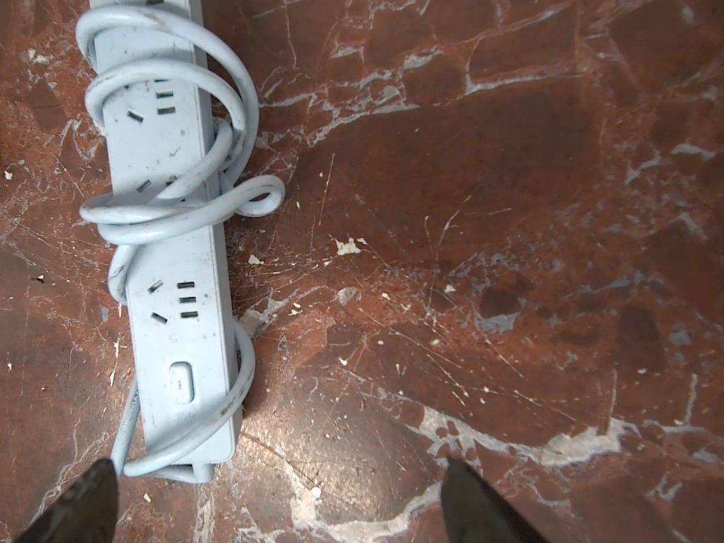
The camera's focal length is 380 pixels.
Input: Depth of point x=535, y=435 from the viewer? Roughly is fine.
Output: 20cm
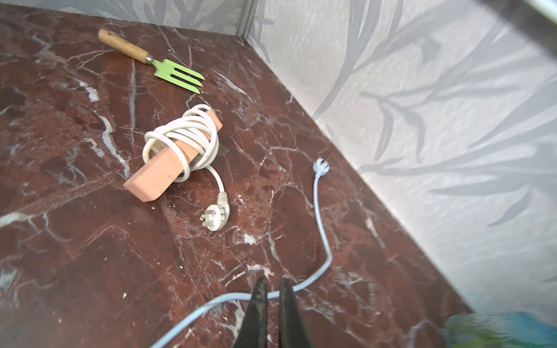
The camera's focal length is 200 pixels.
Input: Depth of point x=273, y=161 from the viewer? Roughly is fine.
Output: 42cm
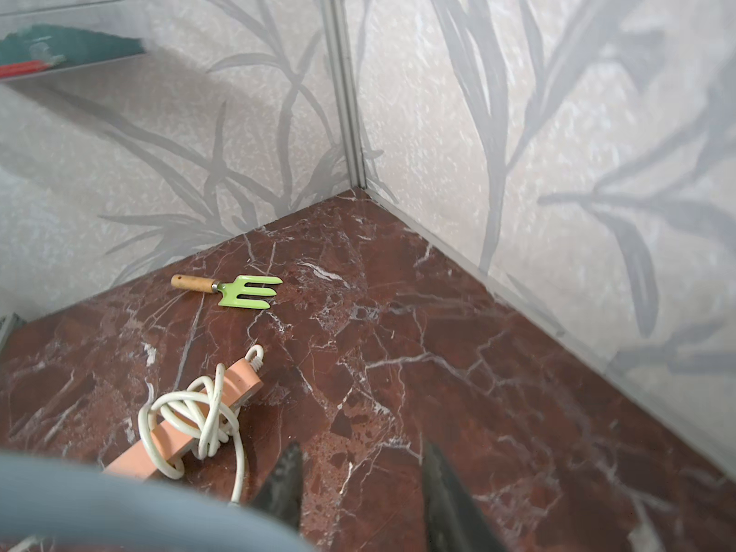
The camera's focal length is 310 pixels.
Input: Depth of point x=469, y=175 from the viewer? Roughly is fine.
Output: 46cm
